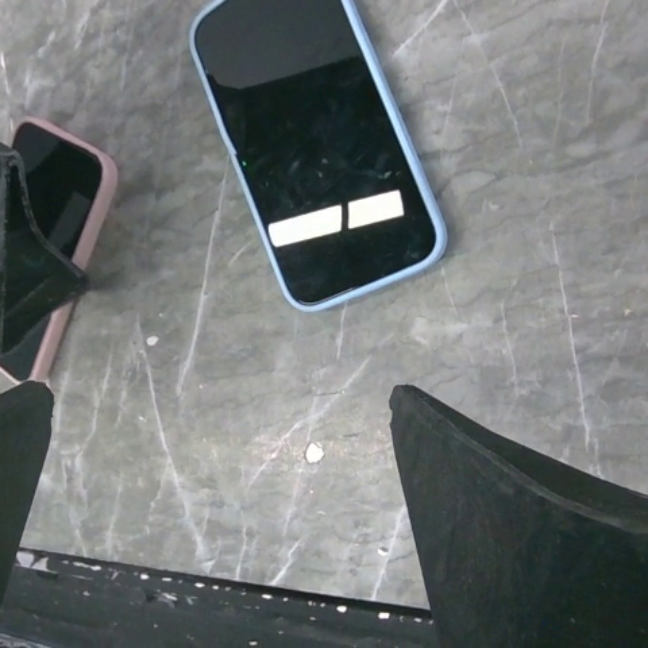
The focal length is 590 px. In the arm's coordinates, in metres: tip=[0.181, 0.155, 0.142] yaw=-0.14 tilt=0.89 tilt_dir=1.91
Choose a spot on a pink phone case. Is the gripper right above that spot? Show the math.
Pink phone case: pixel (43, 358)
Where the gripper would land: (373, 334)
Error right in the picture ≈ -0.195 m
Error up in the picture ≈ -0.026 m
Picture right, in the arm's axes = (cos(yaw), sin(yaw)) = (cos(-0.14), sin(-0.14)) = (0.990, -0.140)
Picture up, in the arm's axes = (-sin(yaw), cos(yaw)) = (0.140, 0.990)
Move = error right * picture right + error up * picture up = -0.195 * (0.990, -0.140) + (-0.026) * (0.140, 0.990) = (-0.197, 0.002) m
Goal = tip + move = (0.181, 0.155) + (-0.197, 0.002) = (-0.016, 0.157) m
Distance to move = sqrt((-0.197)^2 + 0.002^2) = 0.197 m
Lined up (within 0.02 m)? 0.197 >= 0.02, so no
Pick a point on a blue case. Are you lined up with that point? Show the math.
Blue case: pixel (428, 262)
Where the gripper would land: (373, 334)
Error right in the picture ≈ 0.026 m
Error up in the picture ≈ 0.032 m
Picture right, in the arm's axes = (cos(yaw), sin(yaw)) = (cos(-0.14), sin(-0.14)) = (0.990, -0.140)
Picture up, in the arm's axes = (-sin(yaw), cos(yaw)) = (0.140, 0.990)
Move = error right * picture right + error up * picture up = 0.026 * (0.990, -0.140) + 0.032 * (0.140, 0.990) = (0.030, 0.028) m
Goal = tip + move = (0.181, 0.155) + (0.030, 0.028) = (0.211, 0.183) m
Distance to move = sqrt(0.030^2 + 0.028^2) = 0.041 m
Lined up (within 0.02 m)? 0.041 >= 0.02, so no
